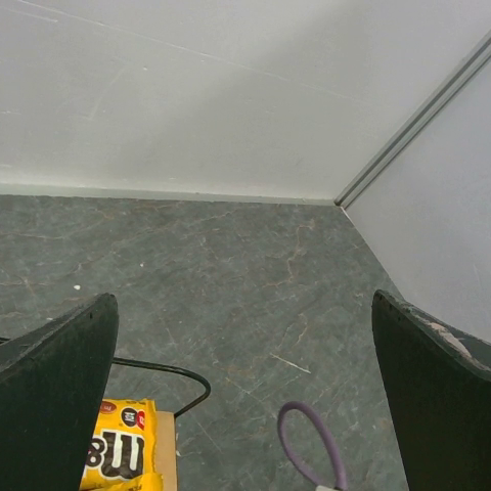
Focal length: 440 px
The side offset from the fingertips to the yellow bag located at column 122, row 447 works out to 7.4 cm to the left.
